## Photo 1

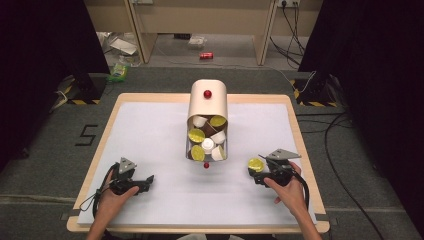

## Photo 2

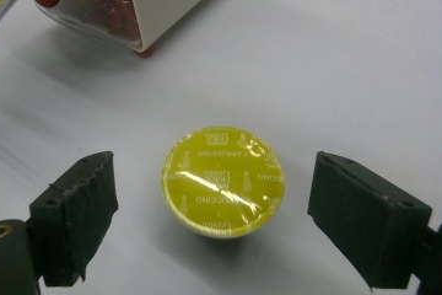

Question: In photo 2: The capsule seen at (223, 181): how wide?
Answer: roughly 57 millimetres

